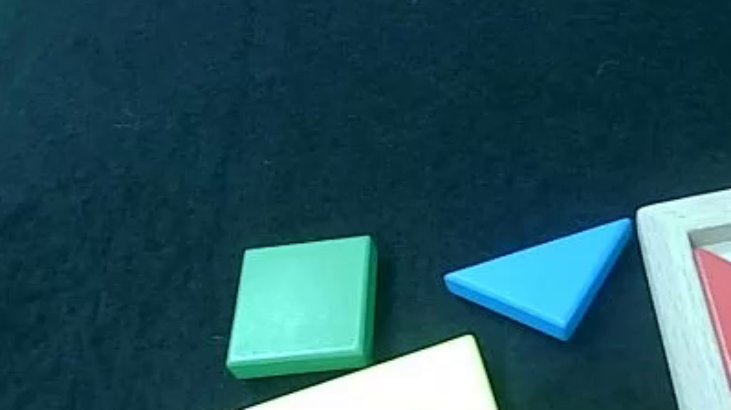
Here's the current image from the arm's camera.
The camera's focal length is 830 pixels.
Q: Which way, left or right in the camera view, would the yellow triangle at pixel x=435, y=388 need to slide to close the horizontal gap with the green square?
A: Left
Q: Reading the image line by line, starting at the top like a page of text, which of the green square or the yellow triangle at pixel x=435, y=388 comes earlier?
A: The green square
Q: Which is safer from a crop that removes the top part of the photo, the green square or the yellow triangle at pixel x=435, y=388?
A: The yellow triangle
Q: If I want a cropped picture showing the light blue triangle at pixel x=545, y=284 without the green square, should I cut from the right or left side?
A: Left
Q: If the robot grabbed the yellow triangle at pixel x=435, y=388 when it meant to grab the light blue triangle at pixel x=545, y=284, did it err to the right or left?
A: Left
